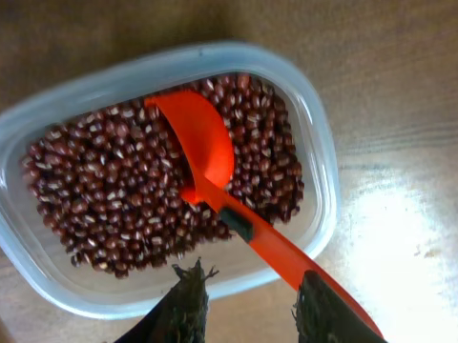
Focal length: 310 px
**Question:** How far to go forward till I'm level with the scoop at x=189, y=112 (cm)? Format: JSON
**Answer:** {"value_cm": 7.5}

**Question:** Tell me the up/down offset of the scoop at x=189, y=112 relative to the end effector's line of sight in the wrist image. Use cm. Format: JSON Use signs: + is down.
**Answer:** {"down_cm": -3.5}

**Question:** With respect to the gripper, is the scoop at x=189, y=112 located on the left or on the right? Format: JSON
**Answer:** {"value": "left"}

